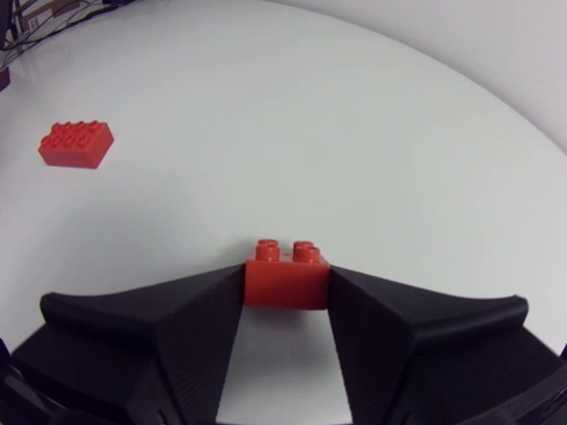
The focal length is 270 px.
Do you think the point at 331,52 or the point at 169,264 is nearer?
the point at 169,264

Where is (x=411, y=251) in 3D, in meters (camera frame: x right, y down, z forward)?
(0.074, 0.024, 0.145)

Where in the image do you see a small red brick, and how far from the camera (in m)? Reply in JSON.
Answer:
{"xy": [287, 279], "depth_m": 0.097}

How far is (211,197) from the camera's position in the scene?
157 millimetres

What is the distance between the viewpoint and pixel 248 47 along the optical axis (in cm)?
28.2

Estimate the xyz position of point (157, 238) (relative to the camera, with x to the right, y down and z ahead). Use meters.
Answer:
(-0.070, 0.015, 0.139)

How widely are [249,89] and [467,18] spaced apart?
14.34 inches

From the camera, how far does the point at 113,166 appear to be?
16.5 cm

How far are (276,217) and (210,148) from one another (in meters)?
0.072

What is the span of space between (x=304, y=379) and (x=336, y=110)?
0.650 ft

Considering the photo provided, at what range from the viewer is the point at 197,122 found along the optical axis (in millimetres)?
195

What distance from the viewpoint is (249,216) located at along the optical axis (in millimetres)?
151

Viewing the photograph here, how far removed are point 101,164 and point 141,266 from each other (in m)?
0.093

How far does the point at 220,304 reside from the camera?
0.247ft

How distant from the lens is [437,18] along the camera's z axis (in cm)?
29.4

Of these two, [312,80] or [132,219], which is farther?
[312,80]

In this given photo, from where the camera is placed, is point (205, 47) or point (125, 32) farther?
point (125, 32)

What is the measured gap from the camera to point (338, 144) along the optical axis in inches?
7.49
